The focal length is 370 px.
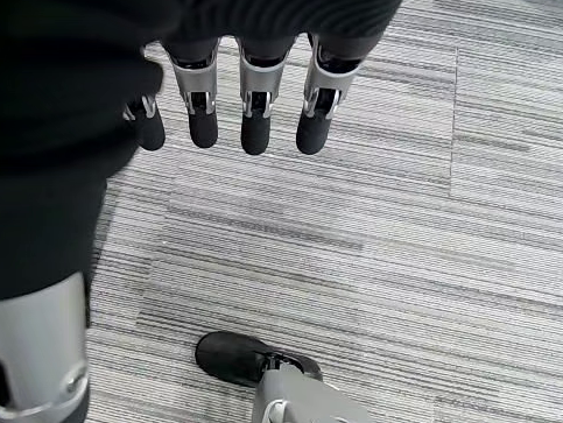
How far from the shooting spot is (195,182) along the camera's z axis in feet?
2.001

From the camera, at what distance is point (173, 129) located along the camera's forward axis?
2.090 ft

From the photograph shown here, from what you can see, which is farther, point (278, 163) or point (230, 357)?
point (278, 163)

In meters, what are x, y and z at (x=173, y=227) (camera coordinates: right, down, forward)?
(-0.177, 0.027, 0.581)

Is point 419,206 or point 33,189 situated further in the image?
point 419,206

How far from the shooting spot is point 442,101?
70.1 centimetres

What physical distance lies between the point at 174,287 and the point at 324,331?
0.238m

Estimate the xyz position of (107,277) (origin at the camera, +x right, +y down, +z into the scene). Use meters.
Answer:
(-0.274, 0.105, 0.547)

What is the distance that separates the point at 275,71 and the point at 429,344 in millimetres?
528

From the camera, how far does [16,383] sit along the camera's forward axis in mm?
67

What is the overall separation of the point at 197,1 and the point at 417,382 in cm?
59.5

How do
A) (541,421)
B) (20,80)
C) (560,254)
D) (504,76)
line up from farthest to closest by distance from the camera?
(504,76)
(560,254)
(541,421)
(20,80)

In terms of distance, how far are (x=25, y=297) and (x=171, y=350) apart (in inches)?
20.26

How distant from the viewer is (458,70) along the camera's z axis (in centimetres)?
72.6

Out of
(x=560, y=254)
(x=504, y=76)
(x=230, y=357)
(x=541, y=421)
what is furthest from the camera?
(x=504, y=76)

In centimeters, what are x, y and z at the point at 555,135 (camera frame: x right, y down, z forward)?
(45.5, -12.5, 70.1)

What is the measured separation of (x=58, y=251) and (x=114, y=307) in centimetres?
53.9

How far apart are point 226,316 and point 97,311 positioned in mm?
202

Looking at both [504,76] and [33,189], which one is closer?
[33,189]

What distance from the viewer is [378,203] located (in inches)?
24.72

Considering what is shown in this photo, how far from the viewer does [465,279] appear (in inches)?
23.70

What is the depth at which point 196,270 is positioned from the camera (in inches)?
22.15

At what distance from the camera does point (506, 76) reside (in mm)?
731
